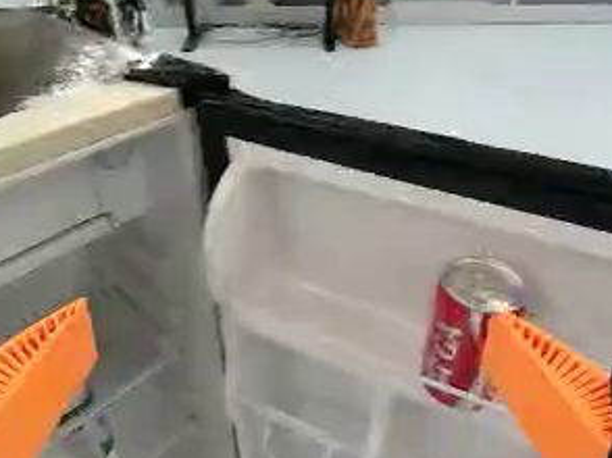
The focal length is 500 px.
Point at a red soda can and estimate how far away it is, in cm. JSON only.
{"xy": [475, 288], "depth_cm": 32.3}
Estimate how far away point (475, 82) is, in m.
2.659
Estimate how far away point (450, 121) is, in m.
2.259
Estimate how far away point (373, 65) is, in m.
2.887
